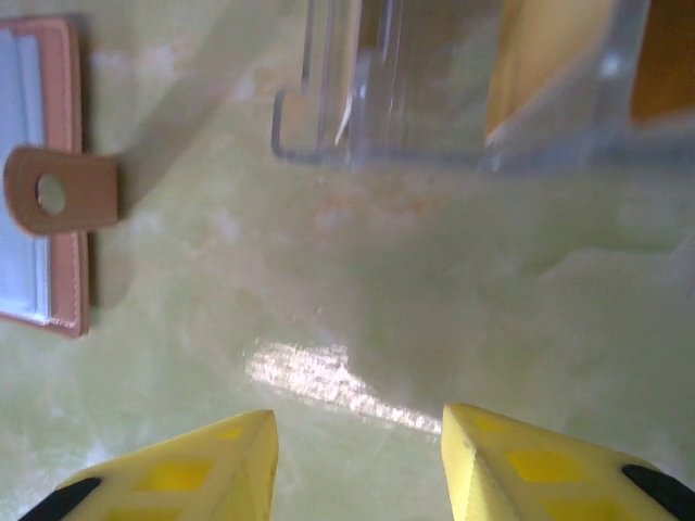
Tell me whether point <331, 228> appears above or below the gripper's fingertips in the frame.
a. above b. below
a

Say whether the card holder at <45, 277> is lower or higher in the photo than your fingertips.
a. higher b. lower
a

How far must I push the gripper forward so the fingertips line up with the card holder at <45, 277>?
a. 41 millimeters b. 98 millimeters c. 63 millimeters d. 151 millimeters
c

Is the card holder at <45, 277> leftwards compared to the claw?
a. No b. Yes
b

